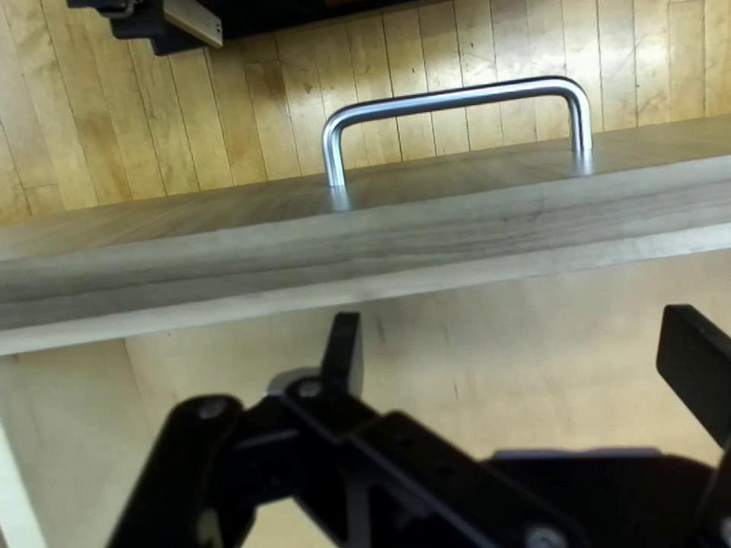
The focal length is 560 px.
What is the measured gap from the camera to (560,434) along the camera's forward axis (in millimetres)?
295

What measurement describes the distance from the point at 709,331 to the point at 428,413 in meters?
0.181

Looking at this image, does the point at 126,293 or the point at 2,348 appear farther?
the point at 2,348

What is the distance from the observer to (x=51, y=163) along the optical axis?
961mm

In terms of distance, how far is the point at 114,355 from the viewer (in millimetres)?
274

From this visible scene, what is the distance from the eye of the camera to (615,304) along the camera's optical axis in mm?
274

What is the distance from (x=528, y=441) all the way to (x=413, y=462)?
0.234 metres

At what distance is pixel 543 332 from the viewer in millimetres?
279

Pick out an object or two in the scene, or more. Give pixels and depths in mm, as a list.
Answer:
- handle [455, 99]: 212 mm

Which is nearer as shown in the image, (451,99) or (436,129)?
(451,99)

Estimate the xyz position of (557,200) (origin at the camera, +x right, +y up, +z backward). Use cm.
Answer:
(5.4, 2.1, -15.3)

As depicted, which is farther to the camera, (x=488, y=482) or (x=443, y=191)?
(x=443, y=191)

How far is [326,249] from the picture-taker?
159 mm

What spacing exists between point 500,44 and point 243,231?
2.805ft

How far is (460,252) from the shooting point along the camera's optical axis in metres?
0.159

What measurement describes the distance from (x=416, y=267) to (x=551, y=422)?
0.176 meters

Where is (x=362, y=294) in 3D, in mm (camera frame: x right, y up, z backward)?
(-1, -7, -177)

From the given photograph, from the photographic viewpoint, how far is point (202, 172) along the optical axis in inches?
37.59
